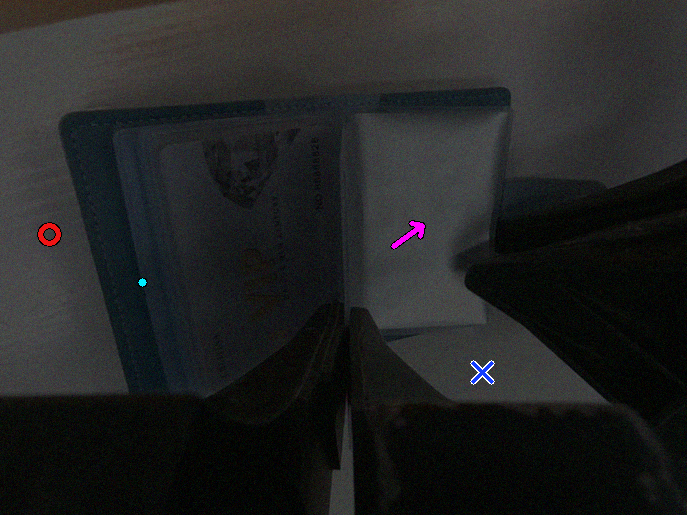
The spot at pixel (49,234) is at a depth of 5.9 inches.
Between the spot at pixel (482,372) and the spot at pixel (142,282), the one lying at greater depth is the spot at pixel (482,372).
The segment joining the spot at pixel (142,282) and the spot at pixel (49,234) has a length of 1.2 inches.
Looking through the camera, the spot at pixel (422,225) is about 6.9 inches away.
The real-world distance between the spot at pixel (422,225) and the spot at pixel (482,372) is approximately 4.2 inches.
